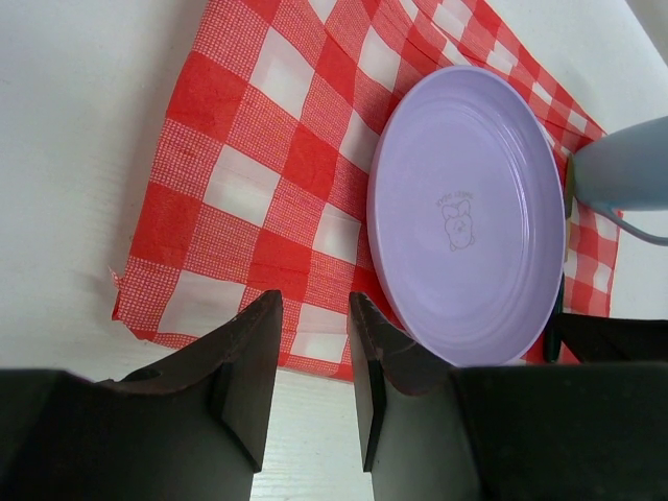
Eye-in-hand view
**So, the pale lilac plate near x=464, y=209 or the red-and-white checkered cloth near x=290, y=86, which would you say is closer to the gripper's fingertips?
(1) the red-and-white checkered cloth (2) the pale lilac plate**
1

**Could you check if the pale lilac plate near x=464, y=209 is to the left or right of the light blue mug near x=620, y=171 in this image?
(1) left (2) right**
1

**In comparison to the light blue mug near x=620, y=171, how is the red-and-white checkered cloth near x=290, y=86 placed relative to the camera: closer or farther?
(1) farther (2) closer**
2

